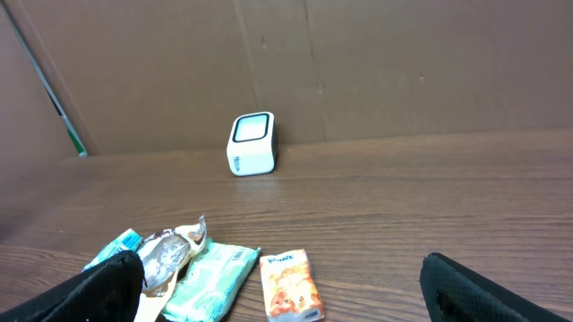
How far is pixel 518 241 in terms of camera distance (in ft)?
0.984

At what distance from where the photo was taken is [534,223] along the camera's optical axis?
0.318m

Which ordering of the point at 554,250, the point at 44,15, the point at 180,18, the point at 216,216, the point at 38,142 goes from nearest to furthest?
the point at 554,250 < the point at 216,216 < the point at 180,18 < the point at 44,15 < the point at 38,142

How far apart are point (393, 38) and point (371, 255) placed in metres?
0.383

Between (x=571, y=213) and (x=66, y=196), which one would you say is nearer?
(x=571, y=213)

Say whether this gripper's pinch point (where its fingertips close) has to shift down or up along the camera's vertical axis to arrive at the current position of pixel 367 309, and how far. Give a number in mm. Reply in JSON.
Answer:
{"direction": "down", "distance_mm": 105}

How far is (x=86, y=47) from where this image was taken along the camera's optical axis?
0.752m

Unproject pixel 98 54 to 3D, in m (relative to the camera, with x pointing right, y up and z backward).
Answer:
(-0.484, 0.275, -0.749)

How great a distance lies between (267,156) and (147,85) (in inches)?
16.58

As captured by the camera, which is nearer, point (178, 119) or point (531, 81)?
point (531, 81)

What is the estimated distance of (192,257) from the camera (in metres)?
0.344

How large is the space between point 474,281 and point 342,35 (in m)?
0.535

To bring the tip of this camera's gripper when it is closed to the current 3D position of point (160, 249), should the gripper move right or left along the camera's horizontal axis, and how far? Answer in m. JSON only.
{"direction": "left", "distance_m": 0.151}

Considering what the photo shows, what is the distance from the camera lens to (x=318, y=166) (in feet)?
1.781

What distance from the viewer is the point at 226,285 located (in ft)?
0.983

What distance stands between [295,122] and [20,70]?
86.1 cm

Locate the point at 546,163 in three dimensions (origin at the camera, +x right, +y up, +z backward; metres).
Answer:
(0.373, -0.005, -0.408)

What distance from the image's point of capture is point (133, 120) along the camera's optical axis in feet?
2.685

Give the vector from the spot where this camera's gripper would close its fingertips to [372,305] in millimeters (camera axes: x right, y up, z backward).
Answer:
(84, -102, -177)

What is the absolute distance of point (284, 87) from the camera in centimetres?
62.0

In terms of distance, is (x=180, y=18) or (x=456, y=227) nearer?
(x=456, y=227)

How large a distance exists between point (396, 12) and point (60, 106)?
0.983 metres

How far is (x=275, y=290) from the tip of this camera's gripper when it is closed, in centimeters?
20.3

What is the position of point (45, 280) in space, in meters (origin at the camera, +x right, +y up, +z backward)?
(-0.337, -0.170, -0.406)

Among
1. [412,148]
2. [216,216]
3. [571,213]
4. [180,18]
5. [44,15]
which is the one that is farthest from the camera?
[44,15]

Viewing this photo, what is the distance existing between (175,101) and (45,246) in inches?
16.04

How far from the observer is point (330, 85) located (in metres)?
0.585
